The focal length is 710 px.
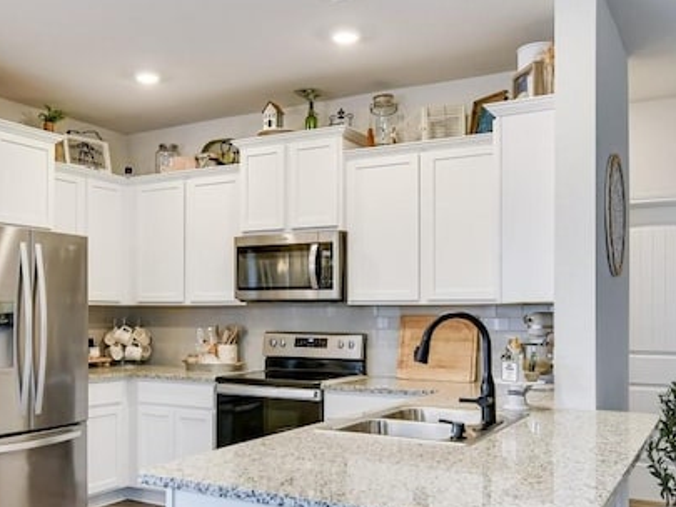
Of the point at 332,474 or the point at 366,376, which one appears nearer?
the point at 332,474

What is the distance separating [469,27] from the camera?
369 cm

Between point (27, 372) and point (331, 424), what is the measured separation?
2191 millimetres

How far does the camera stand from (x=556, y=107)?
3.20 metres

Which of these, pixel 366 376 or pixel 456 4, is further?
pixel 366 376

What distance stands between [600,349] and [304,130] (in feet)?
7.56

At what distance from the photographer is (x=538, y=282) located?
3687 mm

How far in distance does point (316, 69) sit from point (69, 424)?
255 cm

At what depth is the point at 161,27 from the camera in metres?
3.62

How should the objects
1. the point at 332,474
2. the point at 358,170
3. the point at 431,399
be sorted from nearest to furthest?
the point at 332,474
the point at 431,399
the point at 358,170

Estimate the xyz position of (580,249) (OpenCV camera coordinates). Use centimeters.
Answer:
(102, -1, 309)

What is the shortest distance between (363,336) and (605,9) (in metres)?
2.34

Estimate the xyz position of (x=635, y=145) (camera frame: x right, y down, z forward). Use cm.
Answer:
(201, -72, 502)

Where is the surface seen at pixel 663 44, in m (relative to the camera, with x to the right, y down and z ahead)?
(1.73, -1.11, 3.98)

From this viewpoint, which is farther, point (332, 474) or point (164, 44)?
point (164, 44)

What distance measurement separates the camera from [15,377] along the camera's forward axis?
3.74 meters

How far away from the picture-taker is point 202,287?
5008 mm

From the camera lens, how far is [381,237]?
4.34 meters

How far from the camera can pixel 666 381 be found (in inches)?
193

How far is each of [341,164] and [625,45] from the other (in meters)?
1.68

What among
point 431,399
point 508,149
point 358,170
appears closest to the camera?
point 431,399

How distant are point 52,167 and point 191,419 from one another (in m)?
1.81

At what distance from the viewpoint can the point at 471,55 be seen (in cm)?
412
